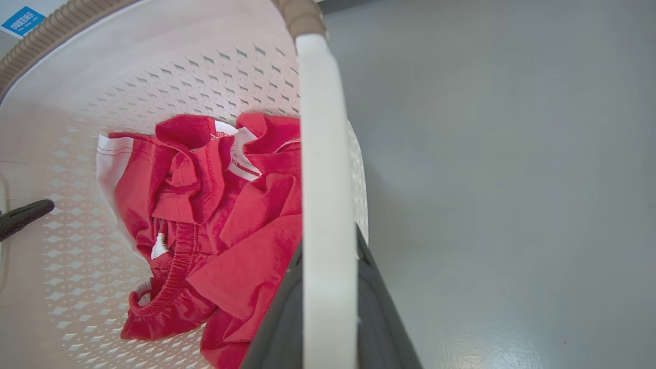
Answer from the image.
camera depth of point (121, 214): 22.7 cm.
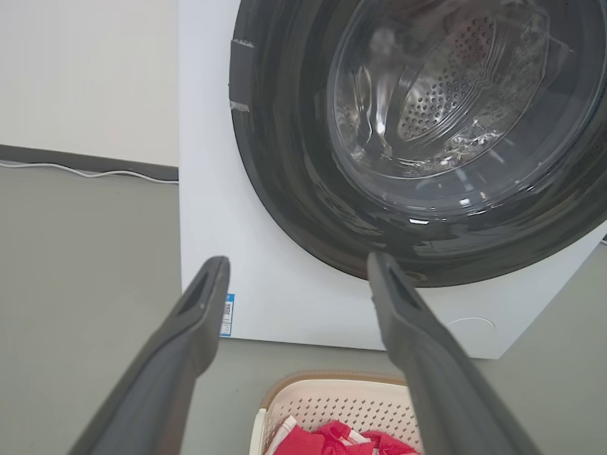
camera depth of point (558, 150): 43.6 cm.
